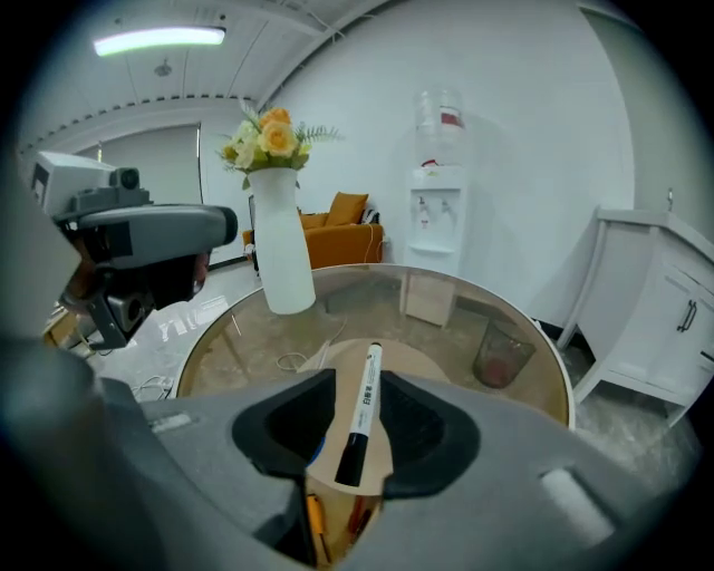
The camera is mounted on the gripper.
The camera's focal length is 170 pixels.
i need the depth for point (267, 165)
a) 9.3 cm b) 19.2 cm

b)

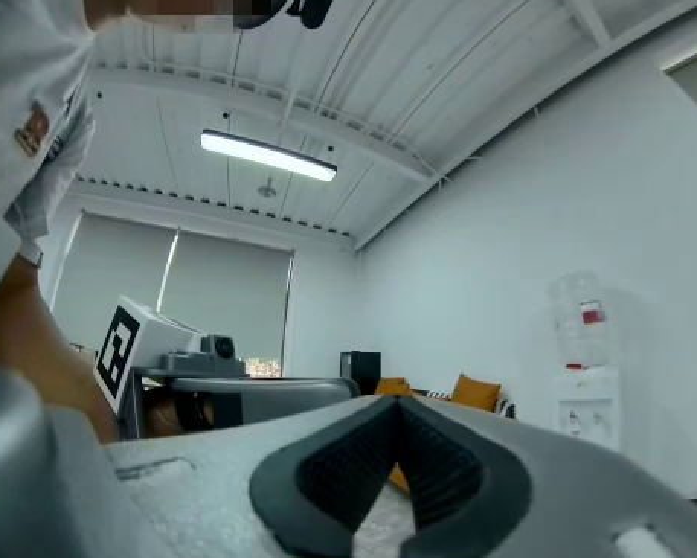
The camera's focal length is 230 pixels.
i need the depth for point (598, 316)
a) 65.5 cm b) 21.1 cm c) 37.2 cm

a)

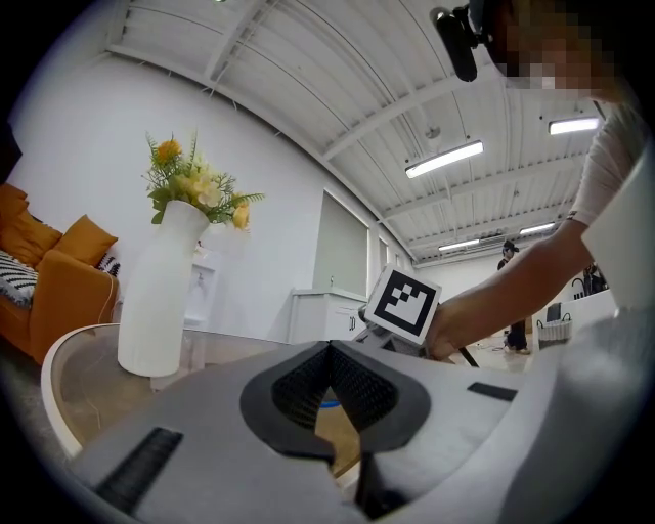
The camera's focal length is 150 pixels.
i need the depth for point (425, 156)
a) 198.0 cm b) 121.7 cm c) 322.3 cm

a)

